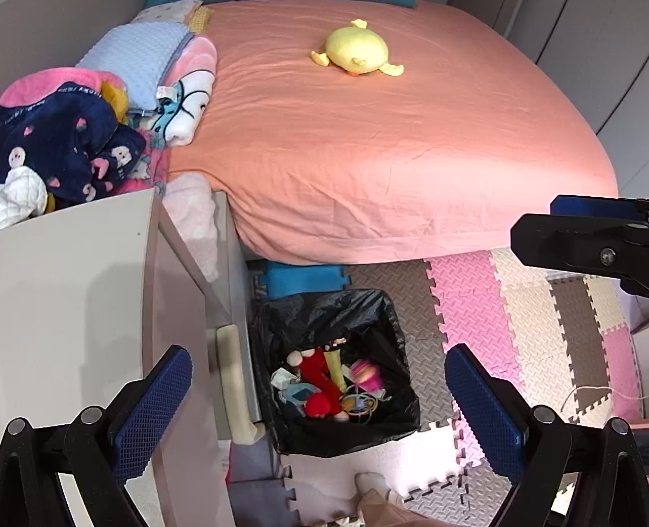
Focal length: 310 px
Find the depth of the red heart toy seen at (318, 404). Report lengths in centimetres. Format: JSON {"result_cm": 66.2}
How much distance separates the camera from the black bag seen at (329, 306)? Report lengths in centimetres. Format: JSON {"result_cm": 67.2}
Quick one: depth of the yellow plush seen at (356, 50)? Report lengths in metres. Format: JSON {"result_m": 0.648}
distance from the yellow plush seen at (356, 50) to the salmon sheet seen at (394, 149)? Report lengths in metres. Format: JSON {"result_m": 0.311}
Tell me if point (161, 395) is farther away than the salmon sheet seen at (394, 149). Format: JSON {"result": false}
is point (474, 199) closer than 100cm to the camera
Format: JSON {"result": true}
